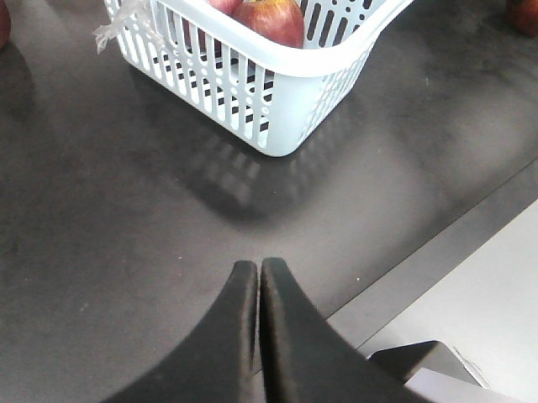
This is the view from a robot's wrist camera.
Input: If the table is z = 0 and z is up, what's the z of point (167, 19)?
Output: 11.5 cm.
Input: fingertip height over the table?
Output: 21.3 cm.
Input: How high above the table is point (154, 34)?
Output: 9.1 cm.
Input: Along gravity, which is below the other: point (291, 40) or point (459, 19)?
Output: Point (459, 19).
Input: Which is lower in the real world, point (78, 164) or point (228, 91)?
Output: Point (78, 164).
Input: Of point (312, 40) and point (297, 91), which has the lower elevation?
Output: Point (312, 40).
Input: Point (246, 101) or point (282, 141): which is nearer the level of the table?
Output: Point (282, 141).
